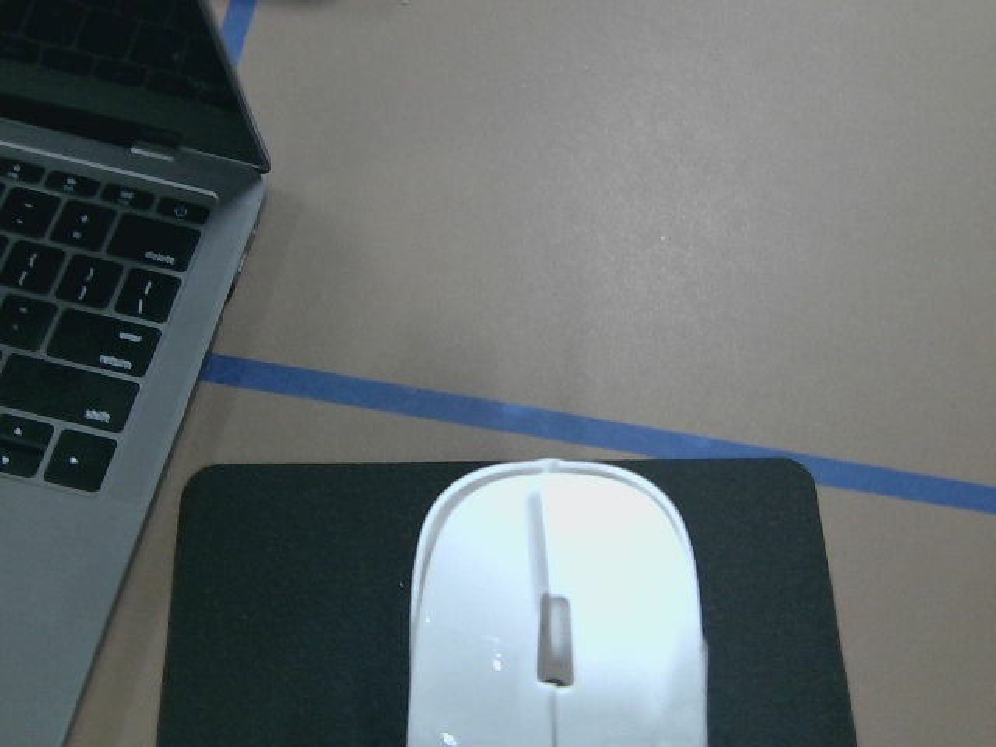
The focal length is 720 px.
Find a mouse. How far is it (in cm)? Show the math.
Pixel: (603, 637)
Opposite edges: (411, 603), (699, 603)
Size in the image = 699 − 411 = 288 px
Physical size ≈ 6.5 cm
Depth = focal length × physical size / size in the image = 720 × 6.5 / 288 = 16.2 cm
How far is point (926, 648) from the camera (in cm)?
23.3
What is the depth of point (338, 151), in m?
0.264
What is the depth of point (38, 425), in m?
0.217
